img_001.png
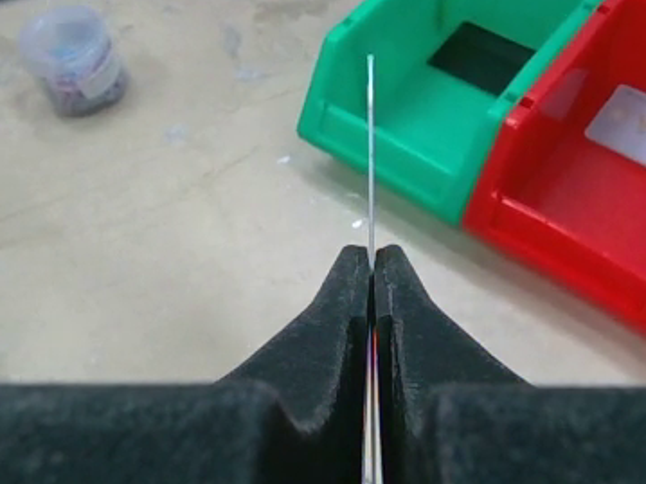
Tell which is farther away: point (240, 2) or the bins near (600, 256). point (240, 2)
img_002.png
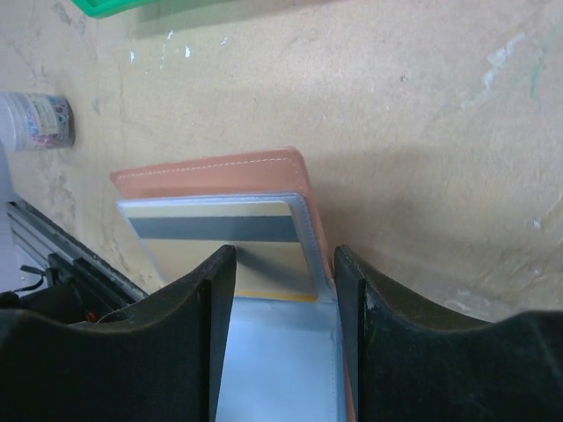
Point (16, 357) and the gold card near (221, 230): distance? approximately 0.112 m
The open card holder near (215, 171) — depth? approximately 0.143 m
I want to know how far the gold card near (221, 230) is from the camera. approximately 0.145 m
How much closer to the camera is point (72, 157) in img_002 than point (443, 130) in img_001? 0.069 m
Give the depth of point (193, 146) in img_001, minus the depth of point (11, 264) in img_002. -0.155 m
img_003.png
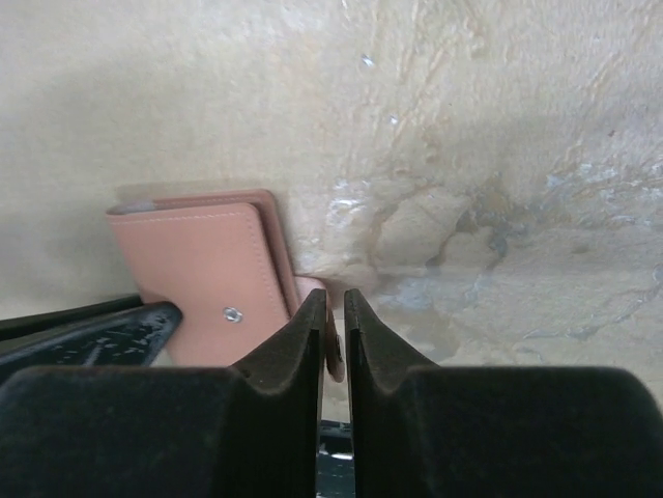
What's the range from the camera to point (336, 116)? approximately 0.139 m
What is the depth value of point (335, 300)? approximately 0.180 m
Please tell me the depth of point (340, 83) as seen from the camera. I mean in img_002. approximately 0.169 m
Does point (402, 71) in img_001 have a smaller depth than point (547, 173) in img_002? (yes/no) no
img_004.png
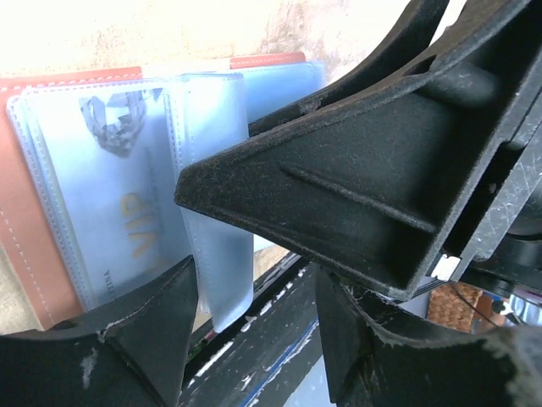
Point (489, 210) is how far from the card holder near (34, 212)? approximately 0.144 m
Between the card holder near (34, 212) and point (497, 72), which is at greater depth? the card holder near (34, 212)
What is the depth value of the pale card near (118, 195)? approximately 0.123 m
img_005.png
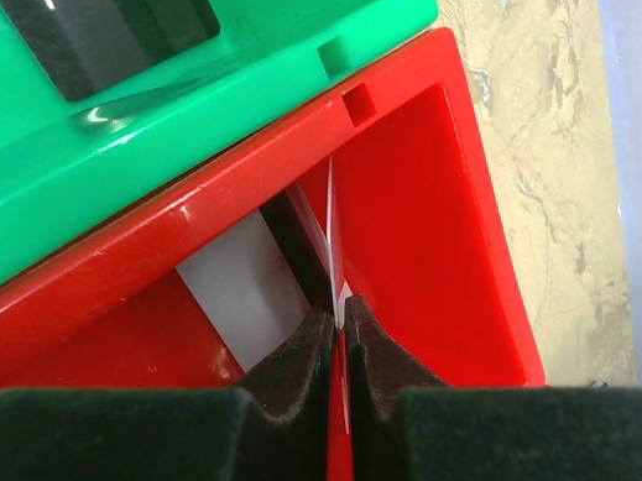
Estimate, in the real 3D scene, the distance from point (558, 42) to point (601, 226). approximately 0.141 m
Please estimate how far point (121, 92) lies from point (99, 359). approximately 0.077 m
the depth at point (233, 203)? approximately 0.082 m
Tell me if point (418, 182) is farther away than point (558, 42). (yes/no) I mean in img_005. no
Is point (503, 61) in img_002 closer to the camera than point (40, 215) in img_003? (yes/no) yes
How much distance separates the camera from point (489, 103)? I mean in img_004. approximately 0.084 m
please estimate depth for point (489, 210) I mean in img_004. approximately 0.098 m
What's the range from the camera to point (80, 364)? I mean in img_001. approximately 0.412 m
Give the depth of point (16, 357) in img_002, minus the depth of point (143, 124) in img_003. -0.128 m
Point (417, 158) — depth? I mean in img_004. approximately 0.095 m
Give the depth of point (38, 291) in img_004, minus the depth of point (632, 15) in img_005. -0.194 m
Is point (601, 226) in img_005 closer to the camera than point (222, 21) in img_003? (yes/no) no
